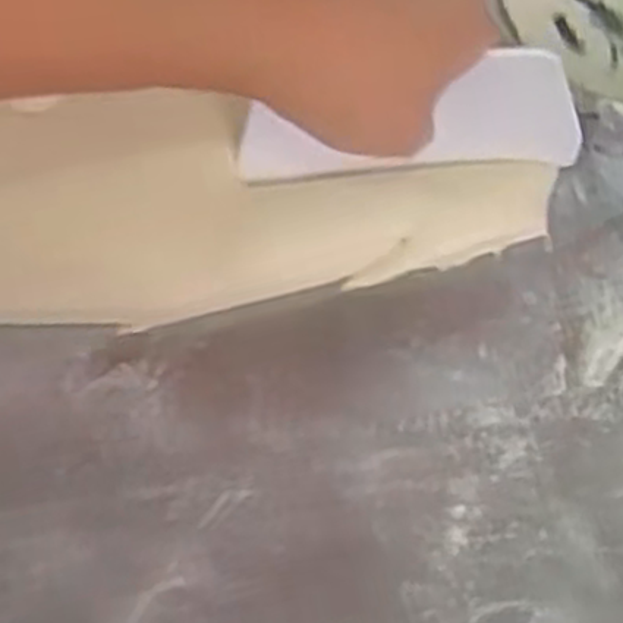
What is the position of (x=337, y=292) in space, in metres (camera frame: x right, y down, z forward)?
(0.012, -0.009, 0.477)

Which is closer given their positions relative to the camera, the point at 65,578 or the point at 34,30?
the point at 34,30

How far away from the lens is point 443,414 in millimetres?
450

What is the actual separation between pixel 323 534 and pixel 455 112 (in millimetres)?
186

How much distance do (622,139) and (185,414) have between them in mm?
239

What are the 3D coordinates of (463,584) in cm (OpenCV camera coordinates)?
(6.0, 10.7, 42.2)

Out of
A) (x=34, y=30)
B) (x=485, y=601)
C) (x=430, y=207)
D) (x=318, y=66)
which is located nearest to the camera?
(x=34, y=30)

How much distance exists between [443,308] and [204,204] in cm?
11.4

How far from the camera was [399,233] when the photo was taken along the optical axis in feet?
1.526

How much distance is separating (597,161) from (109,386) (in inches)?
9.58

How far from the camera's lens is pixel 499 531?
0.428 meters

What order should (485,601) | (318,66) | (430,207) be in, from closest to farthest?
(318,66)
(485,601)
(430,207)

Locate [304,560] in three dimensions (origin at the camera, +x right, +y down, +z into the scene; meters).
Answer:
(-0.002, 0.099, 0.433)

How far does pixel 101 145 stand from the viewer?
469 millimetres

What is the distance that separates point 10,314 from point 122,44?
0.612 ft

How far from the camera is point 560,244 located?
0.477 m

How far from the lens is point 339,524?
17.21 inches

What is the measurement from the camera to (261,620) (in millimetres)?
426

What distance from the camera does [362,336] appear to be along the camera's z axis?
46.8 centimetres

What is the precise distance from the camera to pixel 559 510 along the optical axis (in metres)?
0.428

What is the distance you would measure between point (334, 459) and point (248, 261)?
0.093 meters

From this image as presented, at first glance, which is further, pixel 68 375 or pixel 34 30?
pixel 68 375

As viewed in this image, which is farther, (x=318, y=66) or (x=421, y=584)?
(x=421, y=584)
